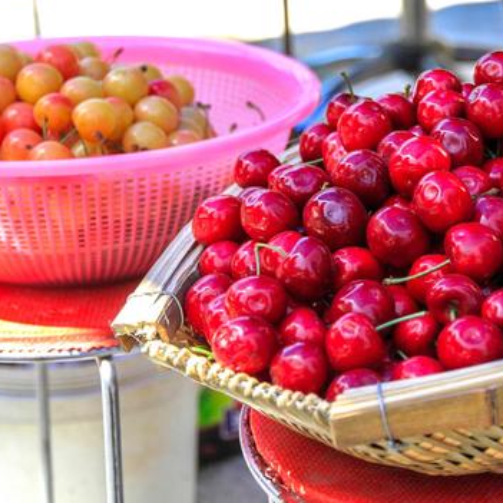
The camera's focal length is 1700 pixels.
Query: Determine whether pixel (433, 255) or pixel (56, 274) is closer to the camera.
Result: pixel (433, 255)
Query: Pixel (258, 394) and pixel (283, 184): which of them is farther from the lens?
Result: pixel (283, 184)
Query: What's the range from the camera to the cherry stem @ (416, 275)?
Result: 21.7 inches
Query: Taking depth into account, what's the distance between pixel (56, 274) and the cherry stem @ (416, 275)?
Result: 8.7 inches
